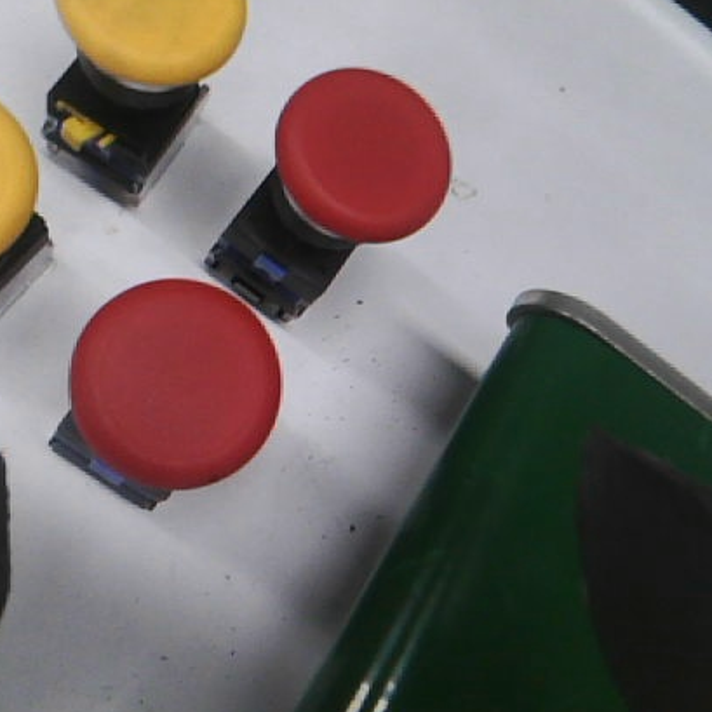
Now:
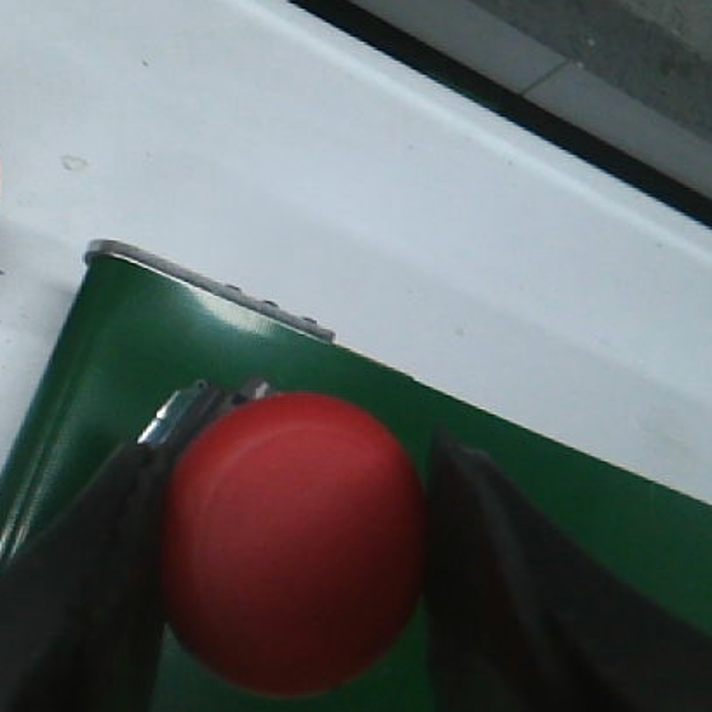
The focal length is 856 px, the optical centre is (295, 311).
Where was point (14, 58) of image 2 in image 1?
[422, 56]
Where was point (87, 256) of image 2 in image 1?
[520, 308]
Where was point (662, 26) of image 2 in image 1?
out of view
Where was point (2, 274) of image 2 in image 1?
[359, 304]
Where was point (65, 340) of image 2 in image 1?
[481, 413]
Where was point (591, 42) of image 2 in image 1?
out of view
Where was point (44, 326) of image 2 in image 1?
[393, 379]
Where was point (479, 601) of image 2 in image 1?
on the gripper
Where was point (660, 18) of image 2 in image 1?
out of view
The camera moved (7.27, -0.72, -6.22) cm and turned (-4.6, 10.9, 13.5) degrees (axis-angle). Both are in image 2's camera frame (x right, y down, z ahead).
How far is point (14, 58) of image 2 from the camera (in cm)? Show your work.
Match in image 1: (422, 56)
Lens distortion: small
Corrected for the turn = (422, 56) rotated by (4.6, -10.9, -13.5) degrees = (188, -23)
Parallax in x = 188 - 14 = 174 px
Pixels from centre = 188 - 295 = -107 px
Depth = (focal length * move right - pixels from centre * move ahead) / parallax = (856 * 7.27 - (-107) * (-6.22)) / 174 = (6223.12 - 665.54) / 174 = 5557.58 / 174 = 31.9 cm
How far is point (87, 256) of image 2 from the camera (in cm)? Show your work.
Match in image 1: (520, 308)
Lens distortion: small
Corrected for the turn = (520, 308) rotated by (4.6, -10.9, -13.5) degrees = (340, 208)
Parallax in x = 340 - 87 = 253 px
Pixels from centre = 340 - 295 = 45 px
Depth = (focal length * move right - pixels from centre * move ahead) / parallax = (856 * 7.27 - 45 * (-6.22)) / 253 = (6223.12 - (-279.9)) / 253 = 6503.02 / 253 = 25.7 cm
